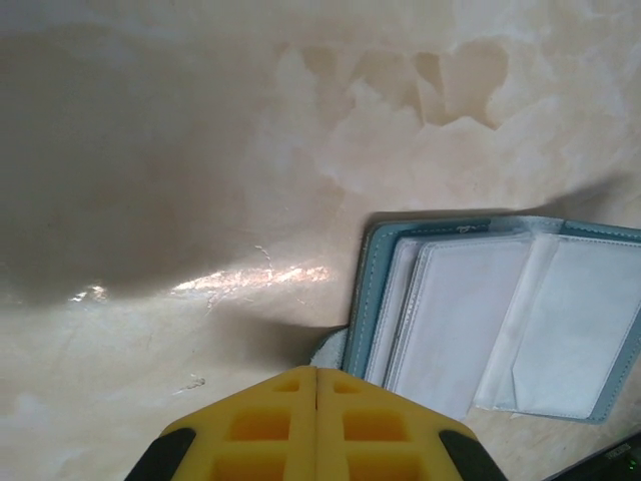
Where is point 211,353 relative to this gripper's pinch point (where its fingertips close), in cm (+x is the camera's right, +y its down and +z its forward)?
(-3.3, 0.0, 2.9)

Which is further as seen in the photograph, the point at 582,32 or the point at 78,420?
the point at 582,32

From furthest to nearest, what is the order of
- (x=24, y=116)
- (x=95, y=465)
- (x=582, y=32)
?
(x=582, y=32) > (x=95, y=465) > (x=24, y=116)

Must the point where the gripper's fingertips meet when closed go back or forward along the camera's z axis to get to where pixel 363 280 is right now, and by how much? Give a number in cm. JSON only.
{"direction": "forward", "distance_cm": 4.1}

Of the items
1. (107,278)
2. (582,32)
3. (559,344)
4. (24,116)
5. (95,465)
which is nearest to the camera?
(24,116)

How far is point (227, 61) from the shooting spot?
0.092 m

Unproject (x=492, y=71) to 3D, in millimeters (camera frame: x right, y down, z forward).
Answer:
(59, -57, 129)

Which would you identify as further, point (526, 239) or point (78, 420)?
point (526, 239)

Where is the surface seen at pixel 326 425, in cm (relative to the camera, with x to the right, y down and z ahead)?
(0.2, 3.0, 6.6)

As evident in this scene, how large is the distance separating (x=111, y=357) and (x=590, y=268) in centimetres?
18.9

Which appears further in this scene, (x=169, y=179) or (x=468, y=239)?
(x=468, y=239)

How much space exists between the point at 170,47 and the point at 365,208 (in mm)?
71

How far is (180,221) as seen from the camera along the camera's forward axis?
10.2cm

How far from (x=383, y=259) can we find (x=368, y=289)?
12 mm

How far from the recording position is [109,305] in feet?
0.335

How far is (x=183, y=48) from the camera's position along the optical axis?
0.087 metres

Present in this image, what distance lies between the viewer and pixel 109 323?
0.342ft

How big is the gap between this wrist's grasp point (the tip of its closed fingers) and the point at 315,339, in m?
0.048

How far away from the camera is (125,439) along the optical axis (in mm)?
121

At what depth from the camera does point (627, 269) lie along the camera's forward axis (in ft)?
0.562

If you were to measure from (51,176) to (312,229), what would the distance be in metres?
0.069

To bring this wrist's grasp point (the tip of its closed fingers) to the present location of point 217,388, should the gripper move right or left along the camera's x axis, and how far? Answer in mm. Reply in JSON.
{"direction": "left", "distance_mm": 33}

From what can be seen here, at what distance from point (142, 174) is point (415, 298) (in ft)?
0.317

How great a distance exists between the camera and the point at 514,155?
15.1 centimetres

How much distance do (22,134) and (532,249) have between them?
17.5 centimetres

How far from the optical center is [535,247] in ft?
0.542

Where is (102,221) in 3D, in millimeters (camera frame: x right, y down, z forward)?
(-50, -5, 94)
